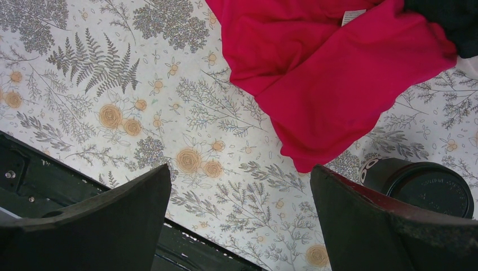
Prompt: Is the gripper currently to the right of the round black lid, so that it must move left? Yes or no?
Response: No.

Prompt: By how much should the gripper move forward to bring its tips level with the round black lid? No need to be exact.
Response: 0.04 m more.

